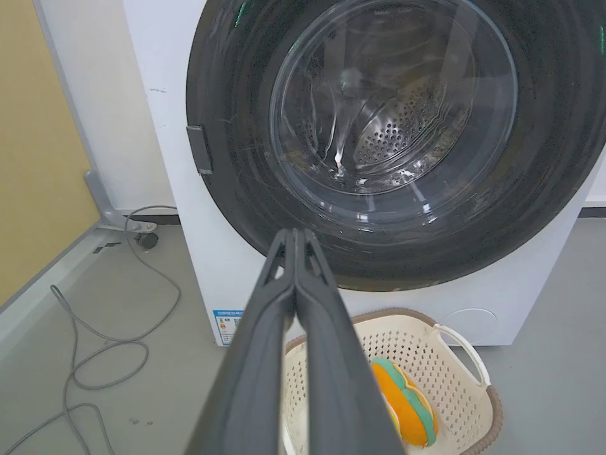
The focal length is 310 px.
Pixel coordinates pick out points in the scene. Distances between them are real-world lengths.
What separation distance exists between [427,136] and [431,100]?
0.166 ft

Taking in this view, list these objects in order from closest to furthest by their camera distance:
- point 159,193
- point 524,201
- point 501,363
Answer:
point 524,201 → point 501,363 → point 159,193

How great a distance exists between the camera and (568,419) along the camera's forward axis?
1.711 feet

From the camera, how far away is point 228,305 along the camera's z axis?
1.903 ft

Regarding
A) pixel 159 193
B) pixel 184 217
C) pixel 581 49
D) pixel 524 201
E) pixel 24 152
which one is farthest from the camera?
pixel 159 193

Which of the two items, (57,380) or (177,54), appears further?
(57,380)

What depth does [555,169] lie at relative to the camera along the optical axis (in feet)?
1.181

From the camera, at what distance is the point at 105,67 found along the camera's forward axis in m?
0.836

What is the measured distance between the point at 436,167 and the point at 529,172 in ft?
0.383

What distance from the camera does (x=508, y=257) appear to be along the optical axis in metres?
0.494

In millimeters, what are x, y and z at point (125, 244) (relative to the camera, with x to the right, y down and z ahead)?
(-617, 61, 1060)

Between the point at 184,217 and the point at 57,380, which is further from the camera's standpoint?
the point at 57,380

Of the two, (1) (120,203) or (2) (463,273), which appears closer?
(2) (463,273)

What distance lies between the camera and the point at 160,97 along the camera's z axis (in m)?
0.377

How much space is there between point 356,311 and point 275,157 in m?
0.315

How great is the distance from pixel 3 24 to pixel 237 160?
2.572 ft

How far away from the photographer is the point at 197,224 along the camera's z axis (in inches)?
18.96

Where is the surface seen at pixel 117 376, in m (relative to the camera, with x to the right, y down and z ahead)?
(-0.395, 0.318, 0.647)

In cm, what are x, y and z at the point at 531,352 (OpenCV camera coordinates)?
(47.9, 26.3, 63.5)

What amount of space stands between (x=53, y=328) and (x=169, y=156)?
670 millimetres

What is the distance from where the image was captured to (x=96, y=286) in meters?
0.887

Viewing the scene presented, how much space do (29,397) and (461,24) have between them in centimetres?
98.2

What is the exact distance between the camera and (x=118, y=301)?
2.735 ft
